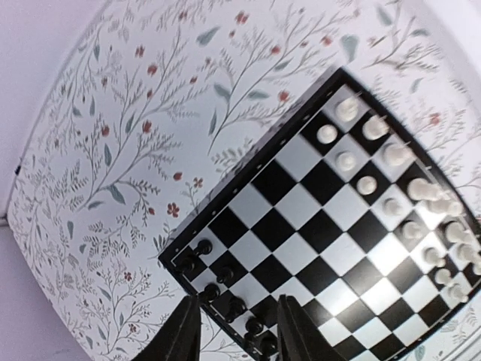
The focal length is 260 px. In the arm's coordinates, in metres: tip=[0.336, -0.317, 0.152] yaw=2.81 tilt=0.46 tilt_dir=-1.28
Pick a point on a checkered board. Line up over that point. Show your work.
Checkered board: pixel (291, 225)
Going straight down, the gripper lands at: (283, 221)
Error right in the image: about 0.008 m
Error up in the image: about -0.004 m
Image right, in the arm's axes = (cos(yaw), sin(yaw)) = (cos(2.81), sin(2.81)) = (-0.946, 0.326)
Image up, in the arm's axes = (-sin(yaw), cos(yaw)) = (-0.326, -0.946)
Move = error right * image right + error up * image up = 0.008 * (-0.946, 0.326) + (-0.004) * (-0.326, -0.946) = (-0.006, 0.006) m
Target = tip + move = (0.336, -0.317) + (-0.006, 0.006) = (0.330, -0.311) m
Length of the move = sqrt((-0.006)^2 + 0.006^2) = 0.008 m
Lined up to begin with (within 0.02 m)? 0.008 < 0.02, so yes
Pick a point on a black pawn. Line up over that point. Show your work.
Black pawn: pixel (204, 246)
Going straight down, the gripper lands at: (283, 221)
Error right in the image: about -0.078 m
Error up in the image: about -0.030 m
Image right, in the arm's axes = (cos(yaw), sin(yaw)) = (cos(2.81), sin(2.81)) = (-0.946, 0.326)
Image up, in the arm's axes = (-sin(yaw), cos(yaw)) = (-0.326, -0.946)
Move = error right * image right + error up * image up = -0.078 * (-0.946, 0.326) + (-0.030) * (-0.326, -0.946) = (0.084, 0.003) m
Target = tip + move = (0.336, -0.317) + (0.084, 0.003) = (0.420, -0.314) m
Length of the move = sqrt(0.084^2 + 0.003^2) = 0.084 m
Lined up to begin with (within 0.02 m)? 0.084 >= 0.02, so no
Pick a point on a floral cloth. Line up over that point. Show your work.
Floral cloth: pixel (167, 89)
Going straight down, the gripper lands at: (283, 221)
Error right in the image: about -0.137 m
Error up in the image: about 0.141 m
Image right, in the arm's axes = (cos(yaw), sin(yaw)) = (cos(2.81), sin(2.81)) = (-0.946, 0.326)
Image up, in the arm's axes = (-sin(yaw), cos(yaw)) = (-0.326, -0.946)
Move = error right * image right + error up * image up = -0.137 * (-0.946, 0.326) + 0.141 * (-0.326, -0.946) = (0.084, -0.178) m
Target = tip + move = (0.336, -0.317) + (0.084, -0.178) = (0.420, -0.495) m
Length of the move = sqrt(0.084^2 + (-0.178)^2) = 0.197 m
Lined up to begin with (within 0.02 m)? 0.197 >= 0.02, so no
